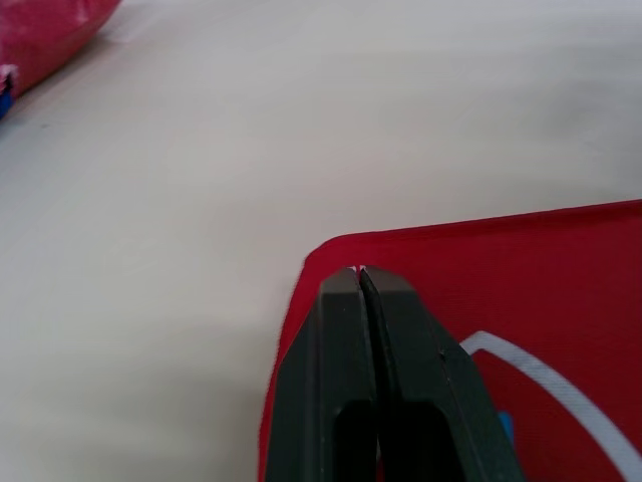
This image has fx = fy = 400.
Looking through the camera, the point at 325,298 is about 7.2 centimeters away.
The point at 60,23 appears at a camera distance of 28.6 centimeters.
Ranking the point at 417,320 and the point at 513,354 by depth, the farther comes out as the point at 513,354.
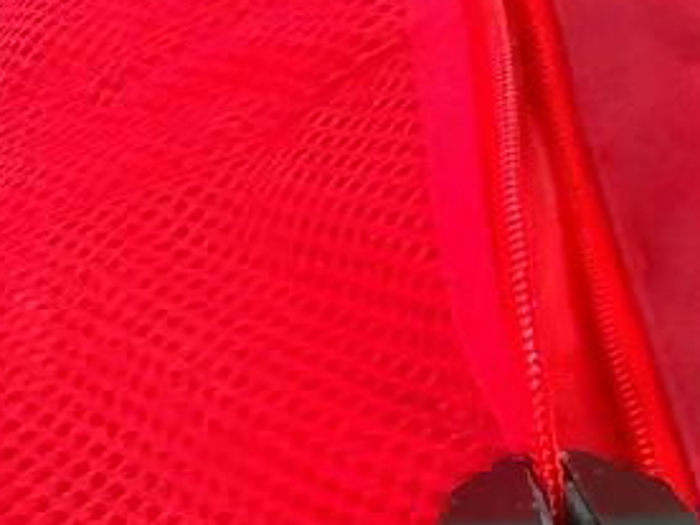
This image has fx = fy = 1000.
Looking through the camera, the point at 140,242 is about 15.3 centimeters away.
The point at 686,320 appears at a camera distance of 12.1 centimeters.
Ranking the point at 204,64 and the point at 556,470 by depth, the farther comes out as the point at 204,64.
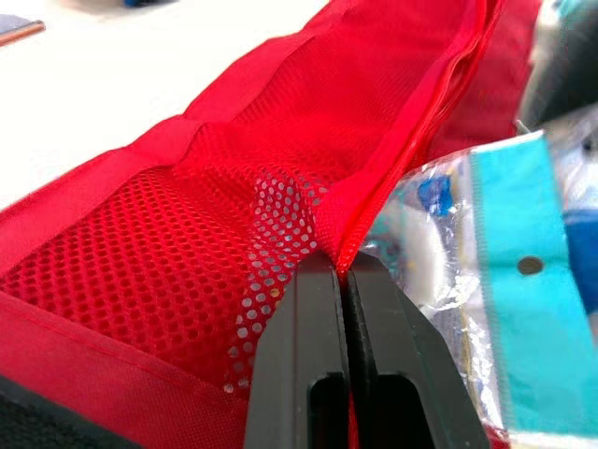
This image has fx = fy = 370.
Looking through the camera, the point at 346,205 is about 9.6 centimeters away.
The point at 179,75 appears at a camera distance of 24.4 centimeters.
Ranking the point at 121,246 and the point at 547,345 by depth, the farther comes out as the point at 121,246.
